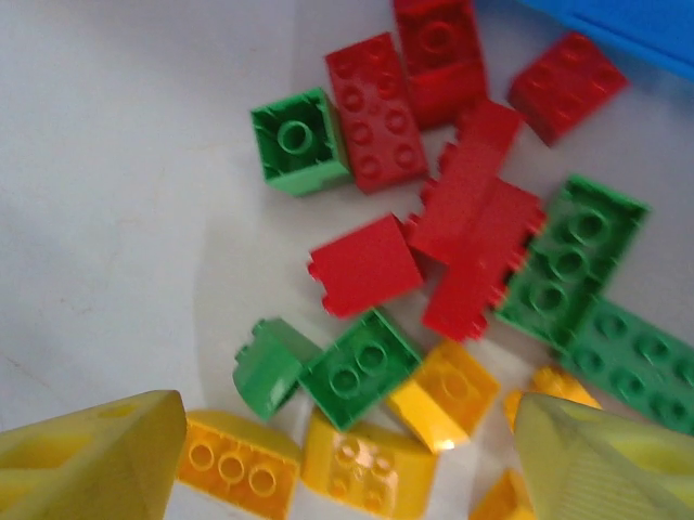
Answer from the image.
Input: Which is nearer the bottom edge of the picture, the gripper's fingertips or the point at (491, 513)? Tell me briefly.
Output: The point at (491, 513) is nearer the bottom of the picture than the gripper's fingertips.
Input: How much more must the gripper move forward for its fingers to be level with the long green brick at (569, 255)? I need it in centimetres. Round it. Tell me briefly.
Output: 8 cm from the fingertips.
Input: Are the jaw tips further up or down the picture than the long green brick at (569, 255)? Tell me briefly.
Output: The jaw tips are further down in the picture.
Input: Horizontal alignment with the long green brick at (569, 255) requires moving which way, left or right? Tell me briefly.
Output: Should be right.
